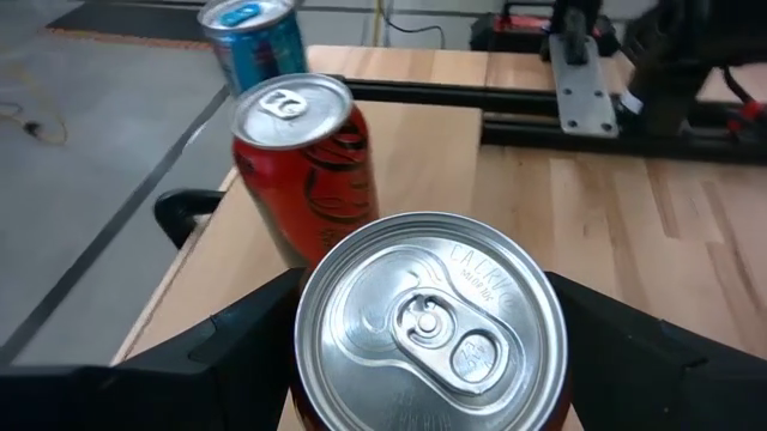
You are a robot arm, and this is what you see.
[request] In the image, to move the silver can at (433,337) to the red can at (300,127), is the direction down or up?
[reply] up
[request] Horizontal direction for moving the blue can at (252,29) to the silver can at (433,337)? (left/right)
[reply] right
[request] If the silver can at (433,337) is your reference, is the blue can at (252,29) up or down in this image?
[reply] up
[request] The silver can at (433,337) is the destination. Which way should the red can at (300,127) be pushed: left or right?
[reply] right
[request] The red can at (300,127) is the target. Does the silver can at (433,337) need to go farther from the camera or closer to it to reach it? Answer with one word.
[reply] farther
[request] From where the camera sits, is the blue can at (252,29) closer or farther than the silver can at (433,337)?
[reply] farther
